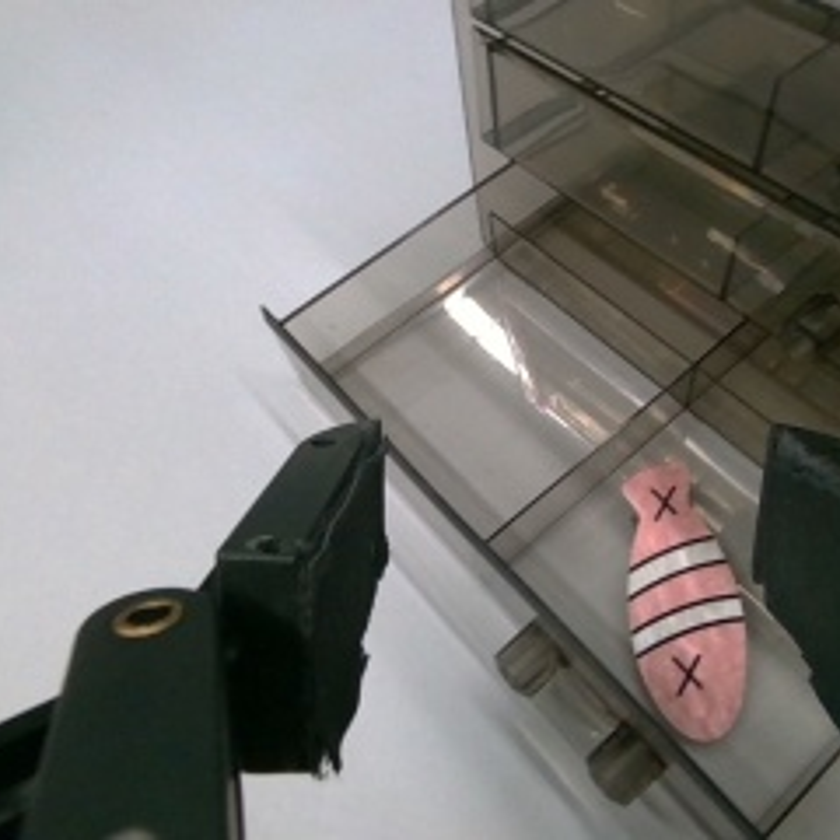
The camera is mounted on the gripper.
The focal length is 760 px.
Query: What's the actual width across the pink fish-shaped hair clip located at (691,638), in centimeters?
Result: 2.2 centimeters
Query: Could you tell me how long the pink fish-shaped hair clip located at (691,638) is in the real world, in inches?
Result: 2.2 inches
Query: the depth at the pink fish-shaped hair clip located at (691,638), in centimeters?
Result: 15.3 centimeters
